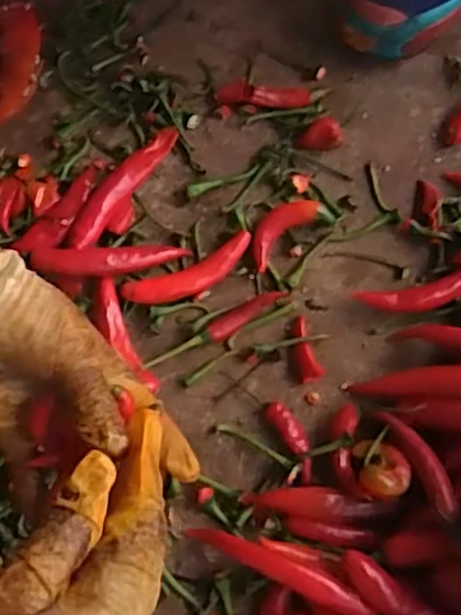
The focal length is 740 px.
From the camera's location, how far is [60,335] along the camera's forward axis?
369mm

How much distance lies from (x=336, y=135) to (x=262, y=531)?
0.870 ft

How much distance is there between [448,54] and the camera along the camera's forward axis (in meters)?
0.55

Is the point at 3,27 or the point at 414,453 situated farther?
the point at 3,27

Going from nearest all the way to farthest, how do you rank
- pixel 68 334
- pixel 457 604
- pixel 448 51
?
pixel 68 334
pixel 457 604
pixel 448 51

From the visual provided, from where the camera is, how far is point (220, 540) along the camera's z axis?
0.46 meters

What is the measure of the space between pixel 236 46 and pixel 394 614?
38.7 cm

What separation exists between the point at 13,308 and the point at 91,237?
136 millimetres

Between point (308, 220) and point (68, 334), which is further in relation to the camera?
point (308, 220)

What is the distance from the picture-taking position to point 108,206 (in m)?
0.49

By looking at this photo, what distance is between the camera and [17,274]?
36.9 cm

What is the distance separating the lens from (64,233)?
1.602 feet

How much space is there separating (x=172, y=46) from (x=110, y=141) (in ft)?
0.29

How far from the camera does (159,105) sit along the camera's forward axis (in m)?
0.52

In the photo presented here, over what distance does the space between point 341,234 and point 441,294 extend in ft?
0.25

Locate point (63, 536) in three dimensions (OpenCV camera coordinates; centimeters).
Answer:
(-6.9, 9.3, 31.3)

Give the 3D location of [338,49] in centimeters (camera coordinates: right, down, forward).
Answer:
(7.9, -19.0, 53.2)

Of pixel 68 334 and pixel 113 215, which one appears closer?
pixel 68 334

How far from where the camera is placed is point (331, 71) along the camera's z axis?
528 millimetres

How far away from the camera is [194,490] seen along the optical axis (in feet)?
1.56

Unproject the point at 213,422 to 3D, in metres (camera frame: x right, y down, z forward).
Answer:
(-0.011, 0.073, 0.491)

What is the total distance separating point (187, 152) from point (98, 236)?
8.9 cm

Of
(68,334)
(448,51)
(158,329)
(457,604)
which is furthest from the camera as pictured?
(448,51)
